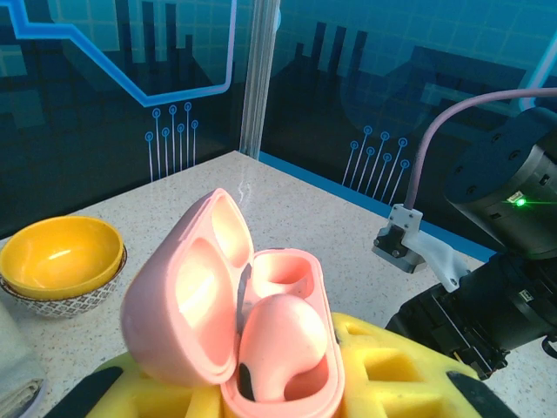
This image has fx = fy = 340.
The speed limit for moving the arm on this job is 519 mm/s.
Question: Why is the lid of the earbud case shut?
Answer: The lid isn't shut; the earbud case is open.

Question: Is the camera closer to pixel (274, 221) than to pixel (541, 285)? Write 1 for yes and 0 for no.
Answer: 0

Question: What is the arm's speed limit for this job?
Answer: The arm's speed limit is 519 mm/s.

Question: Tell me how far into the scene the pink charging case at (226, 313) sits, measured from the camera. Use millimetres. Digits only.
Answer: 66

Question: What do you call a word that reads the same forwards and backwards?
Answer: A palindrome

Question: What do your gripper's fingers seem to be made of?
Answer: Molded plastic or rubber

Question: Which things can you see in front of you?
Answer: Earbud case, stacked bowls, black robot arm, cable

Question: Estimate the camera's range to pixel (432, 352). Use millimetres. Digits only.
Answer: 65

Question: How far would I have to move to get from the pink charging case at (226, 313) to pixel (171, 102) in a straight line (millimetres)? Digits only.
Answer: 614

